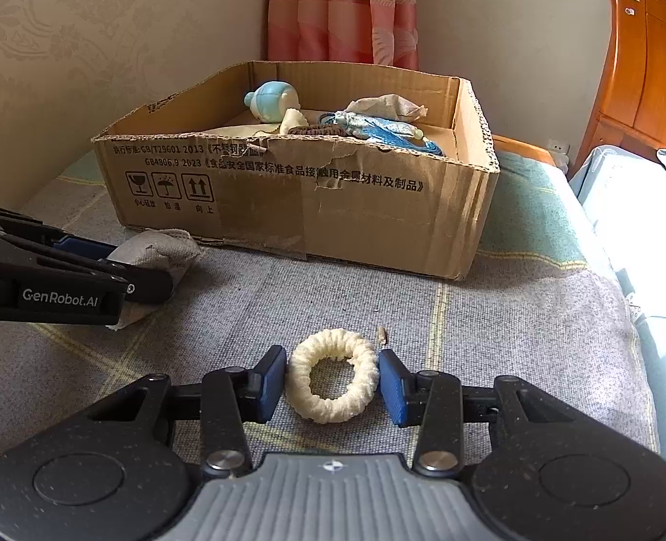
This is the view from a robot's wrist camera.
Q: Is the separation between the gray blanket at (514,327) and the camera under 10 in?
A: yes
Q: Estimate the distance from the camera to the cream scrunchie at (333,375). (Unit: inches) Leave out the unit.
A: 6.1
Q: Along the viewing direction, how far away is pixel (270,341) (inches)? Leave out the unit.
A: 7.1
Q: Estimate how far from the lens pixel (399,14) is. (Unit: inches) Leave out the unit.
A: 28.3
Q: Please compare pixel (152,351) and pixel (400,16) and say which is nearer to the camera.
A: pixel (152,351)
